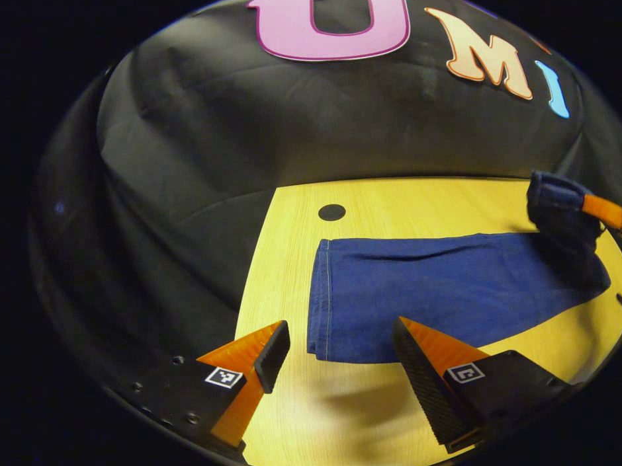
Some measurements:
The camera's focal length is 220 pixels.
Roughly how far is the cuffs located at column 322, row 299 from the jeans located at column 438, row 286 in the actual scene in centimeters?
15.2 cm
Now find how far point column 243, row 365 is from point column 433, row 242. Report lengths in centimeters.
30.4 cm
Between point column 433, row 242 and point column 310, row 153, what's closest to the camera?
point column 433, row 242
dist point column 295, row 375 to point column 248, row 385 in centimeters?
15.7 cm
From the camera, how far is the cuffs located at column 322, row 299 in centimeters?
25.2 cm
